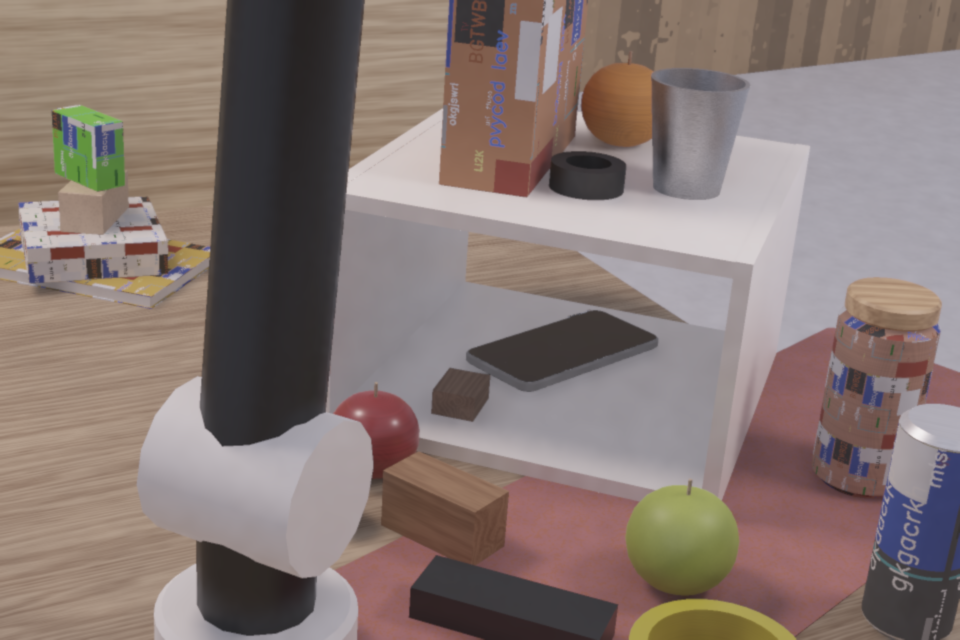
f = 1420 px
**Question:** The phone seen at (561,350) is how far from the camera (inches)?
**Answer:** 44.2

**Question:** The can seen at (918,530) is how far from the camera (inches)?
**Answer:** 31.3

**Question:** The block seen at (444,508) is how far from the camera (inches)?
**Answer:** 34.0

